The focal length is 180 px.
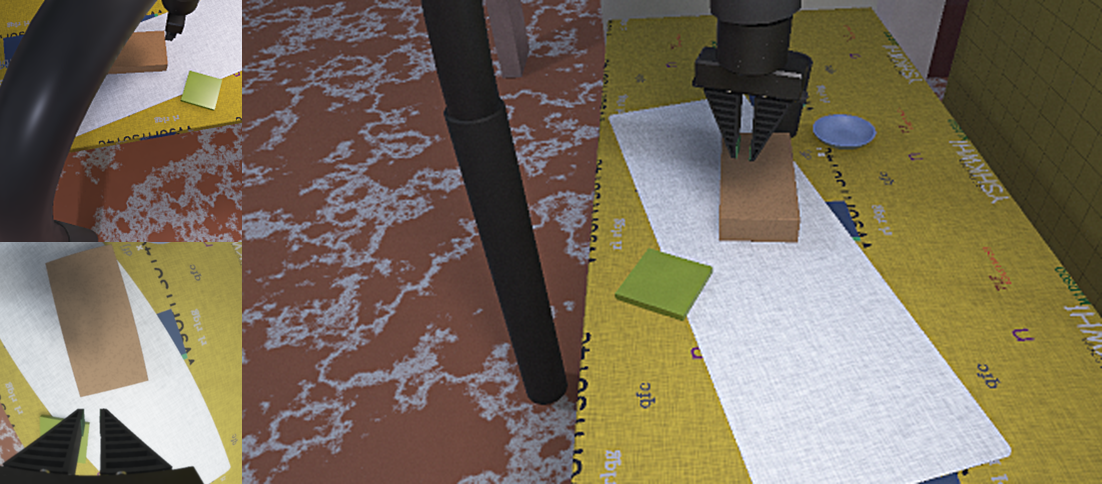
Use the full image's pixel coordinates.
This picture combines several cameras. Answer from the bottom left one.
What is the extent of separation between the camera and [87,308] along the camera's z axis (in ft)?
0.697

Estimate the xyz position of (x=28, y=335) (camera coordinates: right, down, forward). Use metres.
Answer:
(-0.135, -0.041, 0.244)

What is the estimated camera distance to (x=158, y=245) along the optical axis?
0.239m

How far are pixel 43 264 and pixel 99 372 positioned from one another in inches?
7.19

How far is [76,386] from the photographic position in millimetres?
260

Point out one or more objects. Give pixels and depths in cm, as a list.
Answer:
- box (96,321): 21.5 cm

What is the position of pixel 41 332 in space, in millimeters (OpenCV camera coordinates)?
(-114, -44, 245)

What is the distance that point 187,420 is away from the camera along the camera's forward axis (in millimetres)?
280

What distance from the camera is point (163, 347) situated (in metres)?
0.260

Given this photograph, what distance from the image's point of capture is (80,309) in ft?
0.695

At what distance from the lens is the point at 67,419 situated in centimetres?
12.7

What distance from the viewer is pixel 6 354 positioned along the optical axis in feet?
0.808
